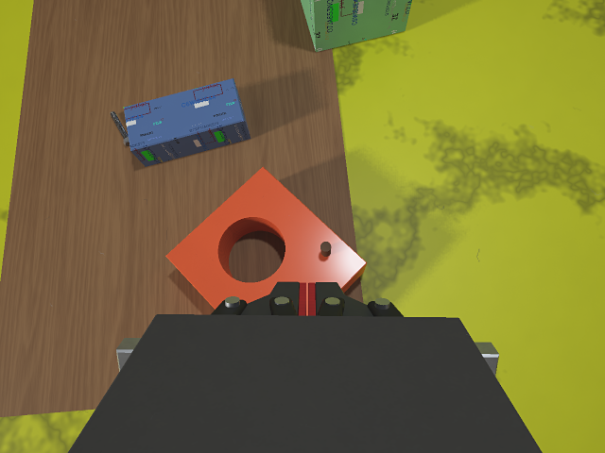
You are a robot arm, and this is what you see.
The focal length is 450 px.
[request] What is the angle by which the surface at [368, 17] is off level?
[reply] 90°
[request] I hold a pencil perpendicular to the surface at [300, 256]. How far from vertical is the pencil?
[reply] 0°
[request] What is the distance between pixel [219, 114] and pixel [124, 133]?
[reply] 8cm
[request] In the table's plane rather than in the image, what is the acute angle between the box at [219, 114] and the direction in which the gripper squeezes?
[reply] 16°
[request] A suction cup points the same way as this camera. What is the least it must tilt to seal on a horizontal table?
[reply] 17°
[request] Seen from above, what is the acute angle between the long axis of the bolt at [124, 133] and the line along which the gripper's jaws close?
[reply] 57°
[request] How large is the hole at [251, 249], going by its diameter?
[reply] 4cm
